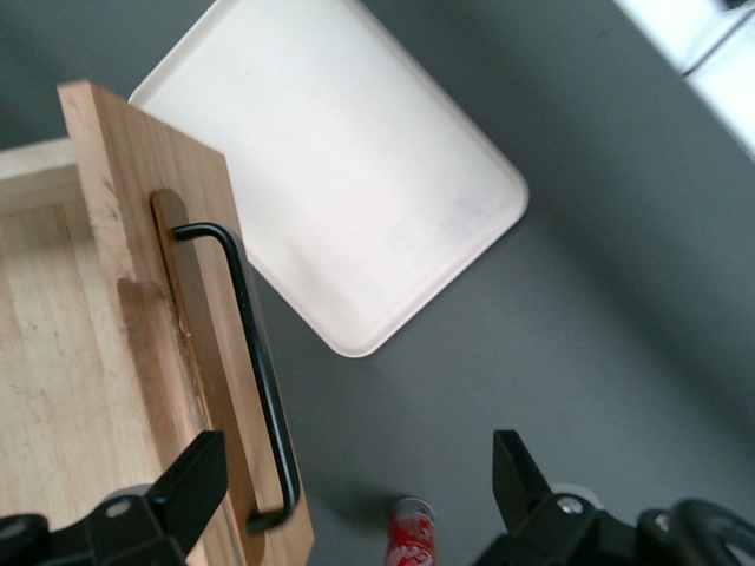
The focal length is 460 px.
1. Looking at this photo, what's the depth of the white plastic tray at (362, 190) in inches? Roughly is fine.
19
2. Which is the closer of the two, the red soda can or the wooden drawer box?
wooden drawer box
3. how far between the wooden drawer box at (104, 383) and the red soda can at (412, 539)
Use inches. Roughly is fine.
13
